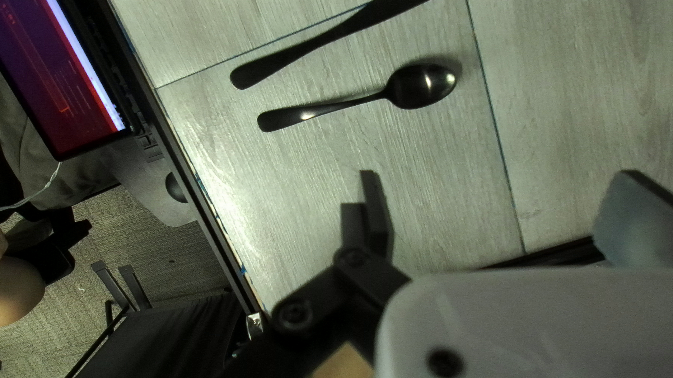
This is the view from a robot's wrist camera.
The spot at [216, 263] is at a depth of 151.6 centimetres.
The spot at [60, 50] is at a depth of 37.5 centimetres.
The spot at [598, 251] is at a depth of 43.1 centimetres.
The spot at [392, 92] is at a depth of 37.4 centimetres.
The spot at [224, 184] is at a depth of 41.7 centimetres.
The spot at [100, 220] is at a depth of 146.7 centimetres.
